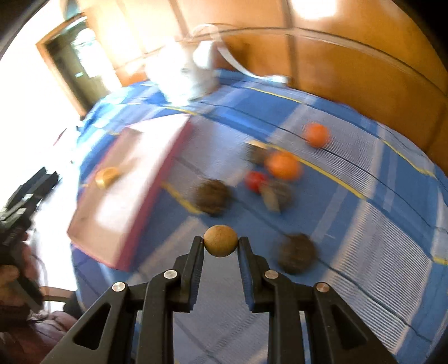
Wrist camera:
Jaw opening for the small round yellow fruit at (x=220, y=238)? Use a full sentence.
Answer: Edge to edge, the small round yellow fruit at (x=220, y=238) spans 23 mm.
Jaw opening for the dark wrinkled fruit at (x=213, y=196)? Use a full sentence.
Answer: Edge to edge, the dark wrinkled fruit at (x=213, y=196) spans 42 mm.
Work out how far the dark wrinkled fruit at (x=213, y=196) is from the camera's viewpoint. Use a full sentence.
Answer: The camera sees the dark wrinkled fruit at (x=213, y=196) at a depth of 199 mm.
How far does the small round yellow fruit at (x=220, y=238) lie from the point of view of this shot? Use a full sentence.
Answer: The camera sees the small round yellow fruit at (x=220, y=238) at a depth of 109 mm.
